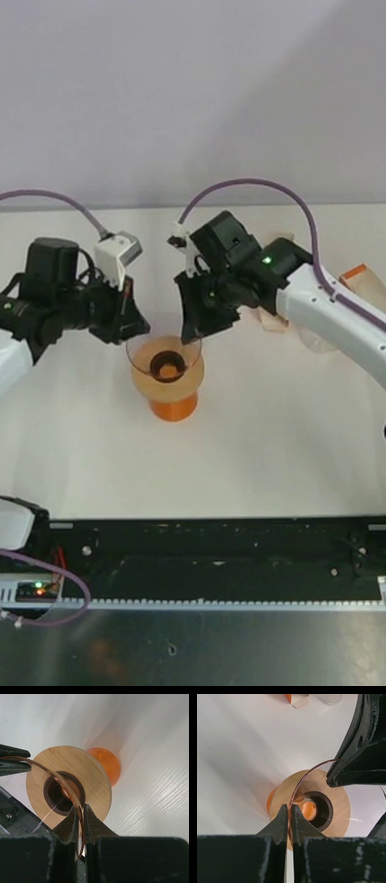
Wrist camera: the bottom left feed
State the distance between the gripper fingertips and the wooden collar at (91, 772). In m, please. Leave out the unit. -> 0.047
